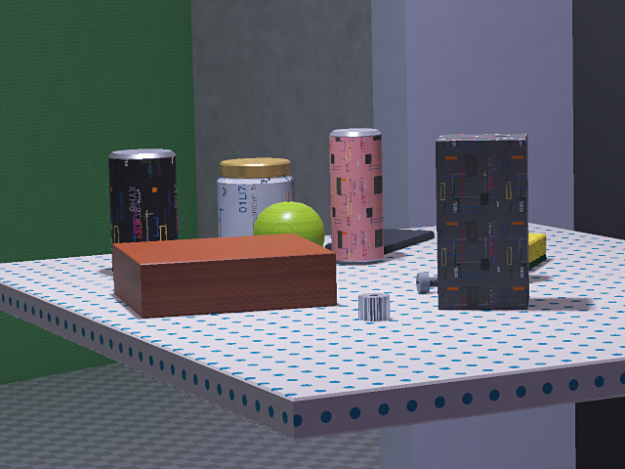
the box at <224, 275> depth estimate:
1.8 m
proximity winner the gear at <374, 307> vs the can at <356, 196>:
The gear
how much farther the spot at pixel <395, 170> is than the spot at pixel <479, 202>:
1.6 m
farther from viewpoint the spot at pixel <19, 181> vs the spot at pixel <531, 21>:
The spot at pixel <19, 181>
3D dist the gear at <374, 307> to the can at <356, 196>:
0.3 m
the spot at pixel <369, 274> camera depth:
2.0 m
